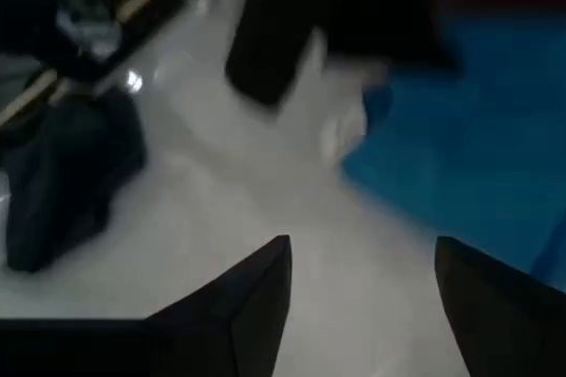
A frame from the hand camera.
Q1. After flipping this image so top swaps with bottom, is the garment near (70, 153) on the right or left?
A1. left

Q2. Which way, right or left, should the robot turn its wrist to bring the blue fabric near (507, 156) to the middle of the picture?
A2. right

